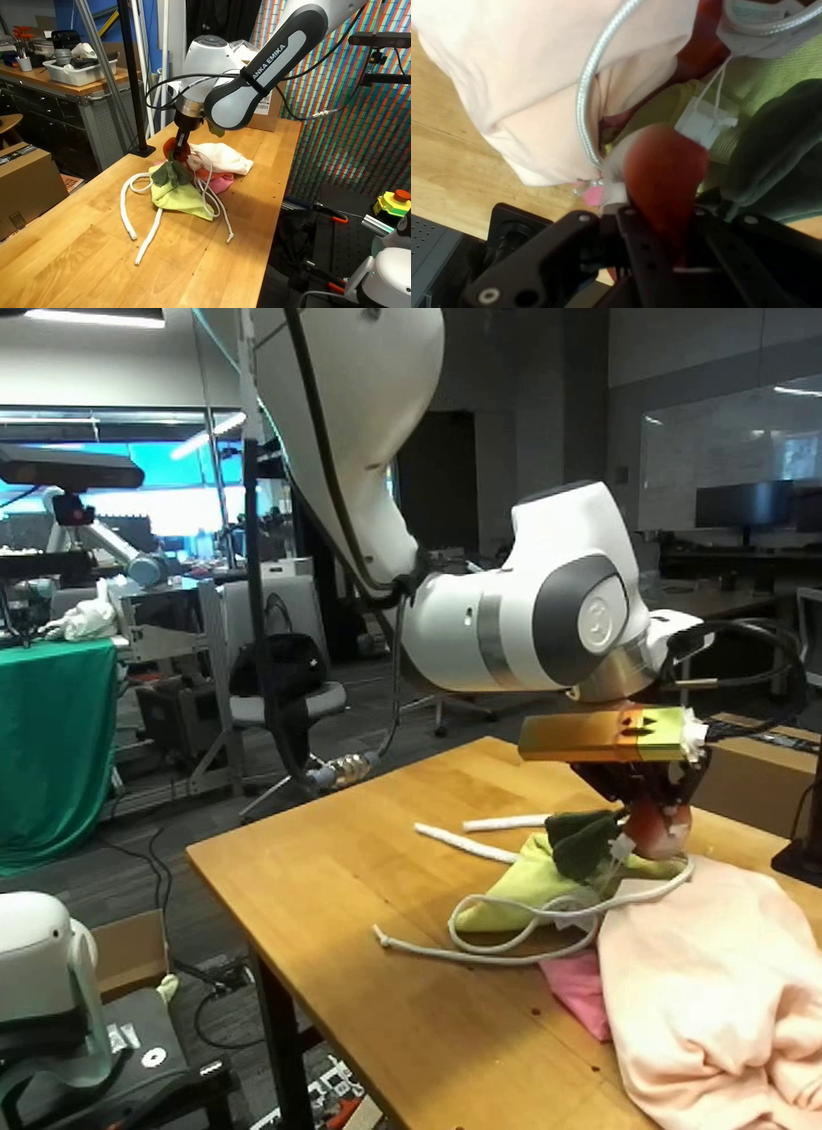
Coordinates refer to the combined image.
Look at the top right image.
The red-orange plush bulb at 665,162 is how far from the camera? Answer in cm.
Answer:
Looks like 13.4 centimetres.
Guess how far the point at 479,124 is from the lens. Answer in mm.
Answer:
Around 212 millimetres.
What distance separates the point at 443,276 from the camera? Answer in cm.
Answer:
Its depth is about 97.3 centimetres.
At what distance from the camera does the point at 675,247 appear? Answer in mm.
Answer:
The camera is 119 millimetres from the point at 675,247.
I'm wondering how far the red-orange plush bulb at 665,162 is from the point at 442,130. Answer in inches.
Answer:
10.2 inches or so.
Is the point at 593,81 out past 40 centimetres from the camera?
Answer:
no
